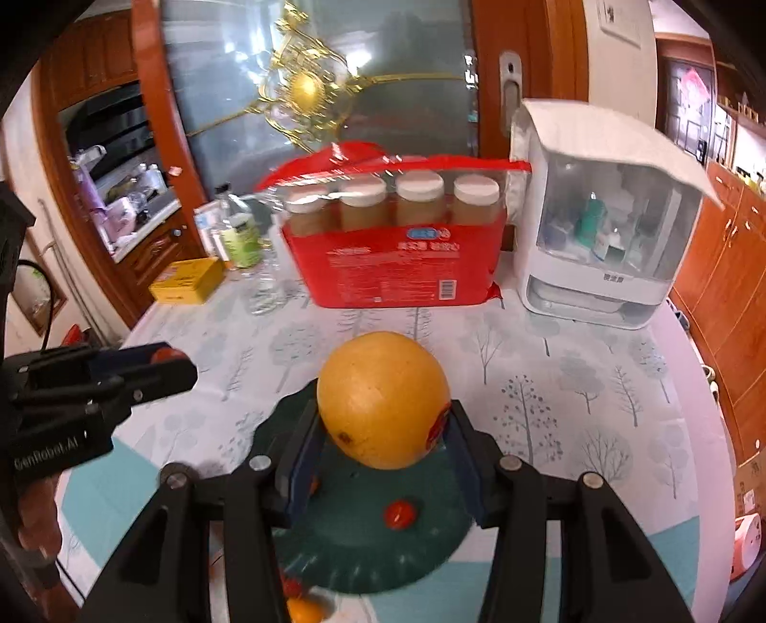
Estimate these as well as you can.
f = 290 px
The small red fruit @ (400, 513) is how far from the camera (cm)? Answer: 22cm
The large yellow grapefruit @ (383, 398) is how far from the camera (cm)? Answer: 9cm
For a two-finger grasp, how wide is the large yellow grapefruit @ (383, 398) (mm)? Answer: 48mm
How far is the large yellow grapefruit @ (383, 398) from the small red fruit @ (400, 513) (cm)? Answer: 19cm
